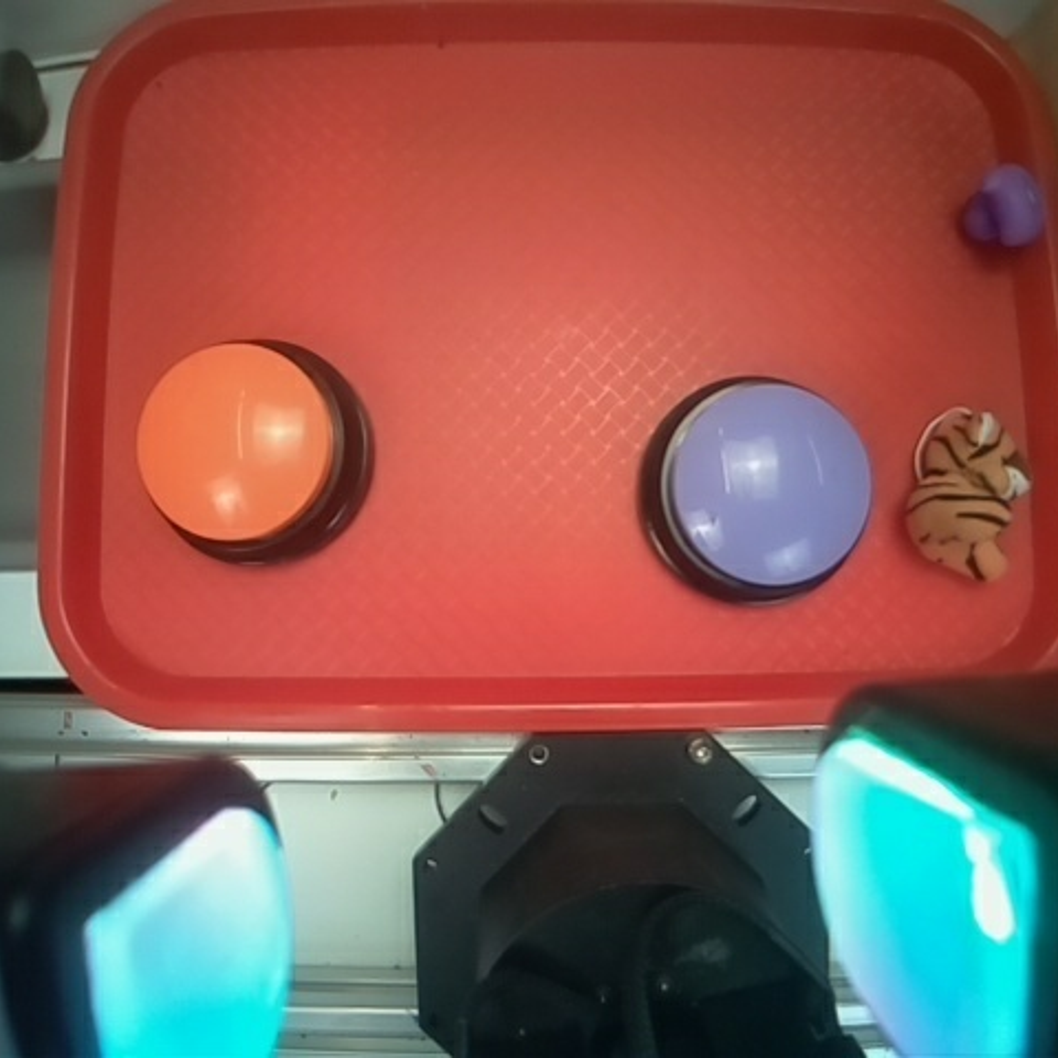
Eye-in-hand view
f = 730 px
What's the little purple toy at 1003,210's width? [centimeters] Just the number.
3.0
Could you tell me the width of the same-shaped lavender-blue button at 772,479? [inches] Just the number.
3.1
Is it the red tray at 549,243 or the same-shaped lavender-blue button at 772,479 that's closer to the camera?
same-shaped lavender-blue button
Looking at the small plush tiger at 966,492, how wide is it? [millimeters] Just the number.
39
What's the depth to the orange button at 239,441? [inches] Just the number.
9.8
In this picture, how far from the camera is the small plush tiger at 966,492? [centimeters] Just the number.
27.7
